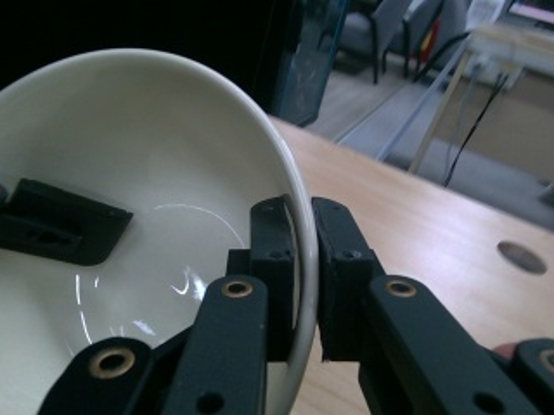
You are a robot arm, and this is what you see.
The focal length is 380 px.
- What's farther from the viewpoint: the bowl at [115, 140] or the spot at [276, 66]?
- the spot at [276, 66]
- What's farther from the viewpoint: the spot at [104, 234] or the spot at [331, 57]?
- the spot at [331, 57]
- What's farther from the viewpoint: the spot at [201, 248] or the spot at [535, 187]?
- the spot at [535, 187]
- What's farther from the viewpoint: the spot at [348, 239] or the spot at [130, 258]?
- the spot at [130, 258]
